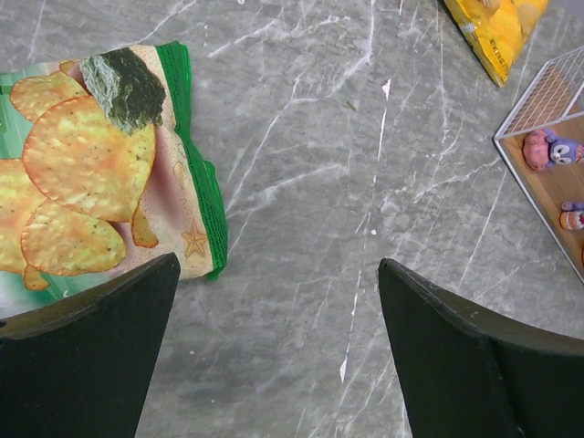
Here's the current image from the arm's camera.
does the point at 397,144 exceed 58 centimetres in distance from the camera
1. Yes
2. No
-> 2.
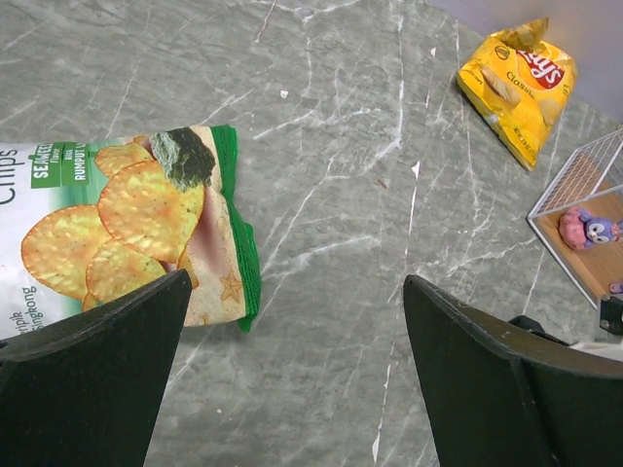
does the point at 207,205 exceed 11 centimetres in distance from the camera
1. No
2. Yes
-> 2.
